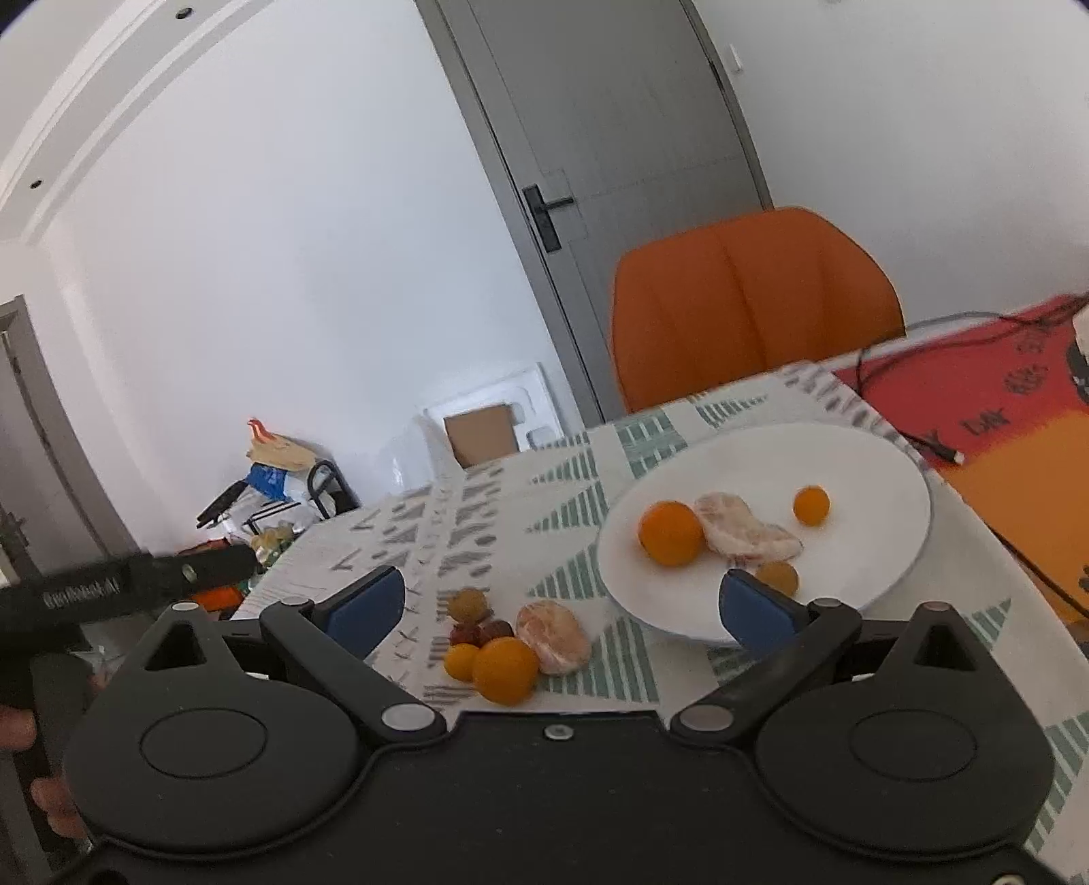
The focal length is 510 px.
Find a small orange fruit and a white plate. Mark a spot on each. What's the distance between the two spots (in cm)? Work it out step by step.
Small orange fruit: at (671, 533), depth ≈ 30.0 cm
White plate: at (871, 539), depth ≈ 24.8 cm
Difference in the image plane ≈ 11.1 cm
Depth difference = 30.0 − 24.8 = 5.2 cm
Distance = √(difference in the image plane² + depth difference²) = √(11.1² + 5.2²) = 12.3 cm
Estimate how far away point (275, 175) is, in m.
1.474
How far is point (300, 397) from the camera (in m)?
1.826
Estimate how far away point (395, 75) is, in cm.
133.8
